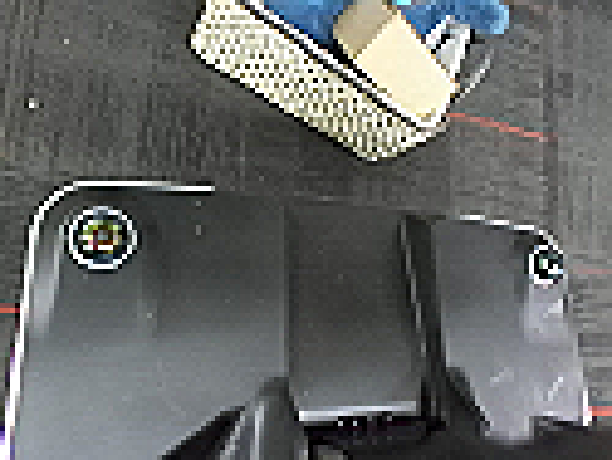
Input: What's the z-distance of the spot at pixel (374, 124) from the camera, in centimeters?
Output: approximately 70.6 cm
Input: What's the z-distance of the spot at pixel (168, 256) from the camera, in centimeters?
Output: approximately 40.7 cm
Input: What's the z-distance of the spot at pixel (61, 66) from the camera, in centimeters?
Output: approximately 63.7 cm
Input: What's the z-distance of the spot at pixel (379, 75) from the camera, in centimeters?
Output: approximately 63.0 cm
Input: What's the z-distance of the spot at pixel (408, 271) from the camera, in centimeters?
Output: approximately 52.3 cm
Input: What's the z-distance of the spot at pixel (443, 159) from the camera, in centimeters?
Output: approximately 90.7 cm
